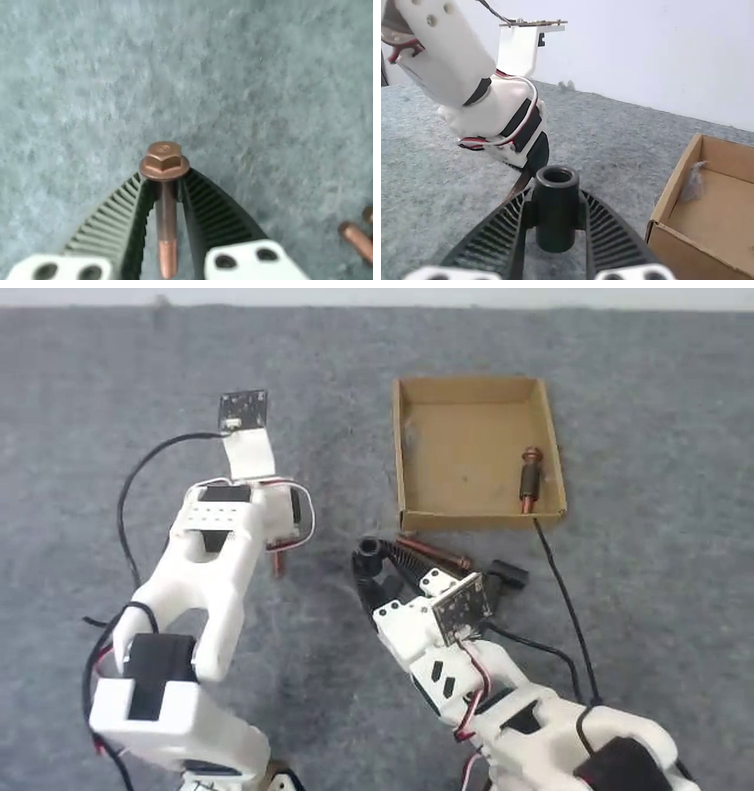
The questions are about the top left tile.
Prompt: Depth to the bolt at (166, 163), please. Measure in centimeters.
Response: 10.7 cm

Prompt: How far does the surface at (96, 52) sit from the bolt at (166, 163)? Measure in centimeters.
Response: 7.5 cm

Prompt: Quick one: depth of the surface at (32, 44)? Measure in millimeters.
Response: 139 mm

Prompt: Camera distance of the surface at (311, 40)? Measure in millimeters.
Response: 144 mm

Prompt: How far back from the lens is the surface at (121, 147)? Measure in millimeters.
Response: 144 mm

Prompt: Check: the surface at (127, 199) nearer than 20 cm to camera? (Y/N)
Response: Y

